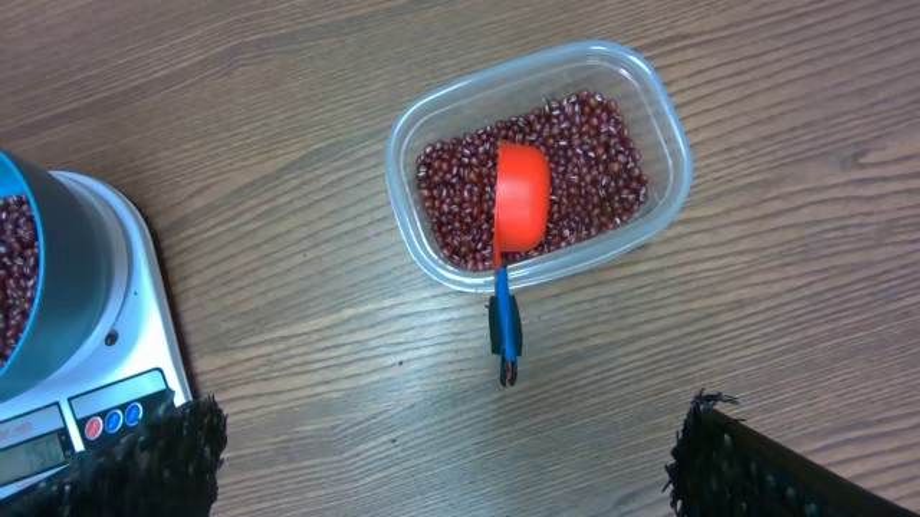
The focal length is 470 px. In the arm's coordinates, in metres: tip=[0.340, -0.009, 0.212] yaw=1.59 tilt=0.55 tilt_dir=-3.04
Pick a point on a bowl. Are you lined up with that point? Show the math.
Bowl: at (496, 94)
Spot straight below the gripper: (474, 346)
Error right in the picture ≈ 0.014 m
Error up in the picture ≈ 0.150 m
Picture right, in the arm's axes = (cos(yaw), sin(yaw)) = (cos(1.59), sin(1.59)) = (-0.019, 1.000)
Picture up, in the arm's axes = (-sin(yaw), cos(yaw)) = (-1.000, -0.019)
Move = error right · picture right + error up · picture up = 0.014 · (-0.019, 1.000) + 0.150 · (-1.000, -0.019) = (-0.150, 0.011) m
Goal = tip + move = (0.340, -0.009) + (-0.150, 0.011) = (0.190, 0.002) m
Length of the move = √((-0.150)² + 0.011²) = 0.150 m
Lined up (within 0.02 m)? 0.150 ≥ 0.02, so no
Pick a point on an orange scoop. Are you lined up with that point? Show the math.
Orange scoop: at (522, 181)
Spot straight below the gripper: (474, 346)
Error right in the picture ≈ 0.027 m
Error up in the picture ≈ 0.094 m
Picture right, in the arm's axes = (cos(yaw), sin(yaw)) = (cos(1.59), sin(1.59)) = (-0.019, 1.000)
Picture up, in the arm's axes = (-sin(yaw), cos(yaw)) = (-1.000, -0.019)
Move = error right · picture right + error up · picture up = 0.027 · (-0.019, 1.000) + 0.094 · (-1.000, -0.019) = (-0.095, 0.025) m
Goal = tip + move = (0.340, -0.009) + (-0.095, 0.025) = (0.245, 0.016) m
Length of the move = √((-0.095)² + 0.025²) = 0.098 m
Lined up (within 0.02 m)? 0.098 ≥ 0.02, so no
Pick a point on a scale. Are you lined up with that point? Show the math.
Scale: at (78, 411)
Spot straight below the gripper: (474, 346)
Error right in the picture ≈ -0.262 m
Error up in the picture ≈ -0.044 m
Picture right, in the arm's axes = (cos(yaw), sin(yaw)) = (cos(1.59), sin(1.59)) = (-0.019, 1.000)
Picture up, in the arm's axes = (-sin(yaw), cos(yaw)) = (-1.000, -0.019)
Move = error right · picture right + error up · picture up = -0.262 · (-0.019, 1.000) + (-0.044) · (-1.000, -0.019) = (0.049, -0.261) m
Goal = tip + move = (0.340, -0.009) + (0.049, -0.261) = (0.389, -0.270) m
Length of the move = √(0.049² + (-0.261)²) = 0.266 m
Lined up (within 0.02 m)? 0.266 ≥ 0.02, so no
